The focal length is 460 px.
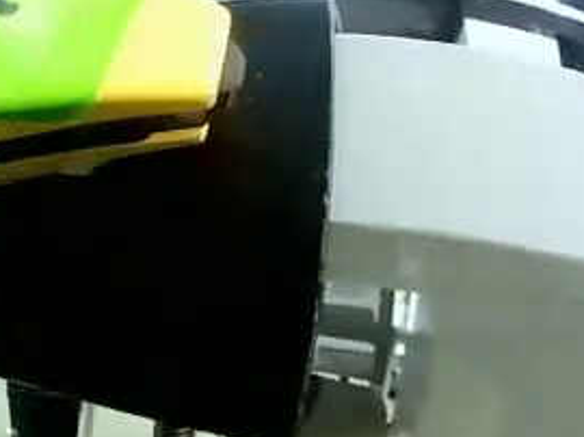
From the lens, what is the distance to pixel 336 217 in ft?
0.167

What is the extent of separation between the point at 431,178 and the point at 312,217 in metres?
0.014

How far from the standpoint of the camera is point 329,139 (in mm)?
50

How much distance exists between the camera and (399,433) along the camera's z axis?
3.220 feet

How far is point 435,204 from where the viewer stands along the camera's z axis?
50 mm

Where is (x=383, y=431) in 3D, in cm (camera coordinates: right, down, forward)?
(21.4, 42.8, 88.1)

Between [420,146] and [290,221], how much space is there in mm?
17

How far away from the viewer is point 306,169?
5.0cm

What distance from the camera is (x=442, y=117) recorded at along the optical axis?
0.051 meters

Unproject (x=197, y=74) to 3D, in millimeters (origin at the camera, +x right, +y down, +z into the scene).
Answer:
(-9, -15, 45)

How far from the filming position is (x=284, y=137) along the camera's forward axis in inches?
1.99

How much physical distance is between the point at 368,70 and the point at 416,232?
0.76 inches

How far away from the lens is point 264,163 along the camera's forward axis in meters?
0.050

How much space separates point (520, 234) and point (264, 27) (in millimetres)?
37

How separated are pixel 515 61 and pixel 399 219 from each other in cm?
2.7

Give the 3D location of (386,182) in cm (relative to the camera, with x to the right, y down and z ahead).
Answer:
(1.1, -0.4, 5.1)

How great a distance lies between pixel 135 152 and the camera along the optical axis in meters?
0.051
